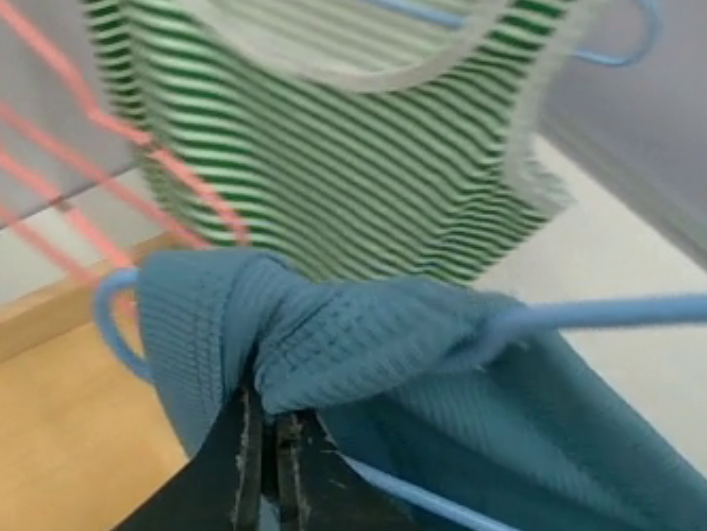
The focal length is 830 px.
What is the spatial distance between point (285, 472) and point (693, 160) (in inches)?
31.29

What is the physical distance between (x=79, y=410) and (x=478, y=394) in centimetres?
54.8

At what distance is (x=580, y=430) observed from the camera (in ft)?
0.484

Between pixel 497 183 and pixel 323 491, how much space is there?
14.62 inches

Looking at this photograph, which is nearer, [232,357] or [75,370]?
[232,357]

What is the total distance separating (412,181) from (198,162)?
0.126m

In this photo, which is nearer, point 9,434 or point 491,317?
point 491,317

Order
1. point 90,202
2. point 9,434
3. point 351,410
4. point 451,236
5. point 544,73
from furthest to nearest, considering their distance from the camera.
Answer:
point 90,202, point 9,434, point 451,236, point 544,73, point 351,410

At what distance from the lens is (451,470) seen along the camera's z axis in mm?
159

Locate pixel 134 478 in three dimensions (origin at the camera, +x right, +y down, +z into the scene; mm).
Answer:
(-164, 160, 602)

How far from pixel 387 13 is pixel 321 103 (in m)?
0.072

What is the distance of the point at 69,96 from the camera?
2.332 ft

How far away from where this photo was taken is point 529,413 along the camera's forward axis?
0.150m

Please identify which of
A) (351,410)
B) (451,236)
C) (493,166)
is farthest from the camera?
(451,236)

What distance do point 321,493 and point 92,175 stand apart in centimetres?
71.1

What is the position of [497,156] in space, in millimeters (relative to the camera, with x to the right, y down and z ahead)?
(73, -55, 433)

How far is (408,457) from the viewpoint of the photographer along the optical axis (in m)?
0.161

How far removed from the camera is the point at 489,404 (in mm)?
151

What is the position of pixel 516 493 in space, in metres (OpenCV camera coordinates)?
(0.031, 0.043, 0.156)

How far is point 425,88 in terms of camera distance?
1.406 feet

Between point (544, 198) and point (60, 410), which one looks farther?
point (60, 410)

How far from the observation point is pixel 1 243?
2.455ft

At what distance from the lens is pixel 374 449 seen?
0.520 feet
